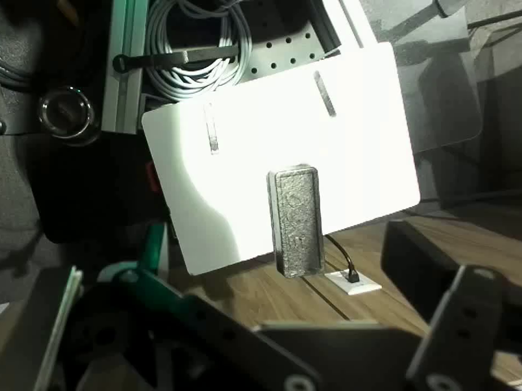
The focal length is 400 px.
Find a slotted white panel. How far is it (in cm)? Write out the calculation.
Location: (369, 169)
Edges: (164, 195), (406, 122)
Size in the image = √((406 - 164)² + (195 - 122)²) = 253 px
True size ≈ 29.7 cm
Distance from the camera = focal length × true size / size in the image = 400 × 29.7 / 253 = 47.0 cm
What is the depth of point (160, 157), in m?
0.448
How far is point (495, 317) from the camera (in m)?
0.092
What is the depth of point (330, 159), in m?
0.468
